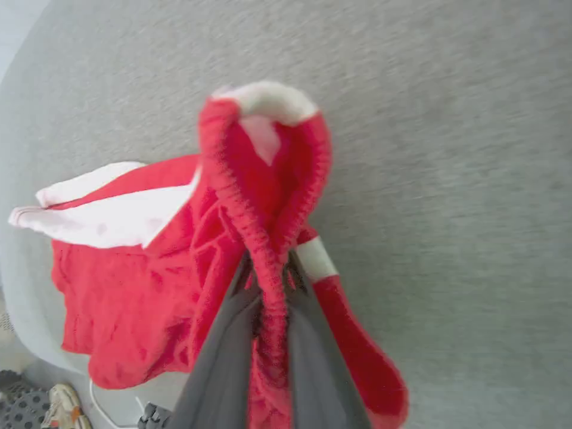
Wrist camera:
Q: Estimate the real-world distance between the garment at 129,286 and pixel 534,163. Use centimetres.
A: Looks like 23.5cm.
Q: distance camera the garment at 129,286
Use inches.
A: Around 8.1in.
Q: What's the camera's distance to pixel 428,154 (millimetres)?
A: 116mm from the camera.
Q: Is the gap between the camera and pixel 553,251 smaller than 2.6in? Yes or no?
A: no
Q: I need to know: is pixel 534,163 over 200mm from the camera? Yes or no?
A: no
